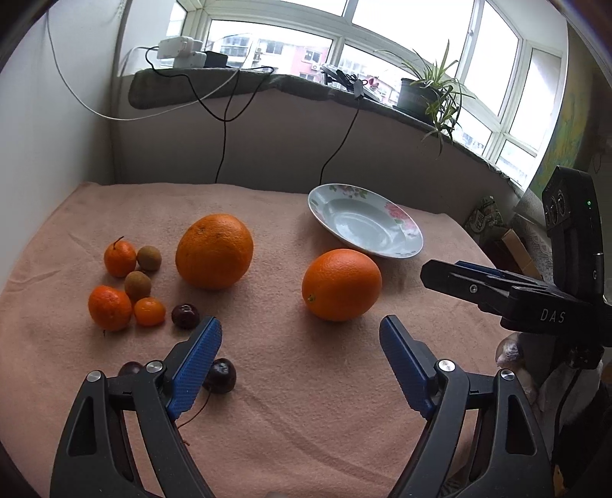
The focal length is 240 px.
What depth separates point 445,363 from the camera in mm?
70

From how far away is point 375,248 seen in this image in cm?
31.4

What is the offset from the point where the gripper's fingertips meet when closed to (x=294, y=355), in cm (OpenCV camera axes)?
(-0.6, 4.6, 4.6)

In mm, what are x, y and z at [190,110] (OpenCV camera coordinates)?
(-217, -281, 358)

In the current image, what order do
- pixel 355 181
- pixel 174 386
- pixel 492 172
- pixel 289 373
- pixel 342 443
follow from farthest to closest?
1. pixel 492 172
2. pixel 355 181
3. pixel 289 373
4. pixel 342 443
5. pixel 174 386

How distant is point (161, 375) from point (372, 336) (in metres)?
0.186

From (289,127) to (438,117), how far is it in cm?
35.3

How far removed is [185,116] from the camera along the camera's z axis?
363 mm

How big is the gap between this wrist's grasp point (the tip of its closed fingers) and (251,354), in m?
0.069

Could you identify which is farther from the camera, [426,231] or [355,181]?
[355,181]

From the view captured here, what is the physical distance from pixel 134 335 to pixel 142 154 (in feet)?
1.387

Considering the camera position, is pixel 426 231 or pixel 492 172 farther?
pixel 492 172

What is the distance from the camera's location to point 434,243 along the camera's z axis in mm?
383

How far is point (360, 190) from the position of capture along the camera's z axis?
38.7 centimetres

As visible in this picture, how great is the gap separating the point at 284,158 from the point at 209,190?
212 mm

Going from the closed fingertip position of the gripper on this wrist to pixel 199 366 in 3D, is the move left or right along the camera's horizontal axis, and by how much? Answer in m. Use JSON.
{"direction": "left", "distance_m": 0.043}

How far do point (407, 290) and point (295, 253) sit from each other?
0.146 metres

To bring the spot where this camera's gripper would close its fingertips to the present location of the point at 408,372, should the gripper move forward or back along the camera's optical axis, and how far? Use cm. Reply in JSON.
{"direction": "back", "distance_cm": 5.2}

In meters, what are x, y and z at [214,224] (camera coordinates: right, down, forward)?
(-0.074, -0.025, 0.187)

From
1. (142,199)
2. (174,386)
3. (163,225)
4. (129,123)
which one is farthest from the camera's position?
(129,123)

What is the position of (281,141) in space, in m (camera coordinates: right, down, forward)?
(-0.042, -0.235, 0.450)

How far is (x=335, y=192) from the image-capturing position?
0.368 m

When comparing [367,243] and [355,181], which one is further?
[355,181]

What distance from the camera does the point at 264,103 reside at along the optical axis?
38.7 centimetres

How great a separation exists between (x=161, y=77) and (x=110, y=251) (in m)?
0.368

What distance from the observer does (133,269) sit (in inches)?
7.40

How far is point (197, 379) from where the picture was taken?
80 millimetres
